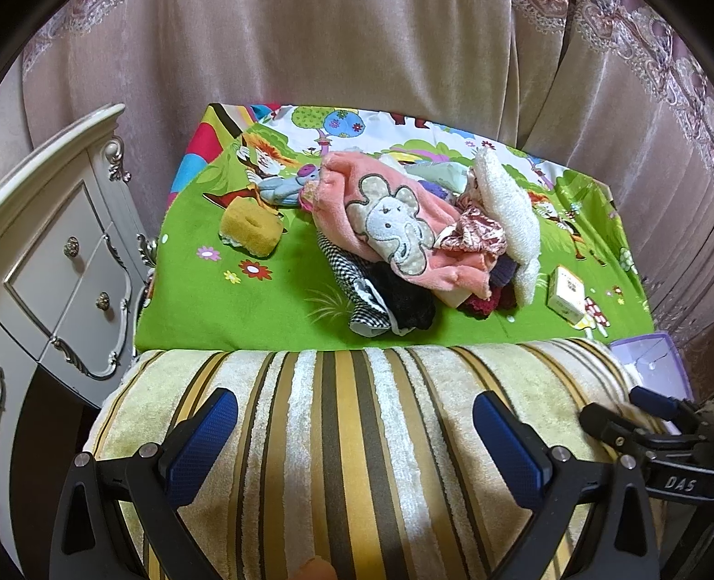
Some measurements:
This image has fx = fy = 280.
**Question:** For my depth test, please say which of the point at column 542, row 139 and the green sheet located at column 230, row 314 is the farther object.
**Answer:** point at column 542, row 139

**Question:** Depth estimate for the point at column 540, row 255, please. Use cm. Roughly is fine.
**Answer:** 37

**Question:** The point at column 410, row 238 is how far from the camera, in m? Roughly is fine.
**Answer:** 0.19

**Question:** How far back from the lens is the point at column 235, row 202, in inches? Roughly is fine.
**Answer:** 11

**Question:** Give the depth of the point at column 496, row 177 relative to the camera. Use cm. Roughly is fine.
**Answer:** 20

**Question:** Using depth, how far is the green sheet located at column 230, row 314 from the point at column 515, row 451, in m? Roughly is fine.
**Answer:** 0.23

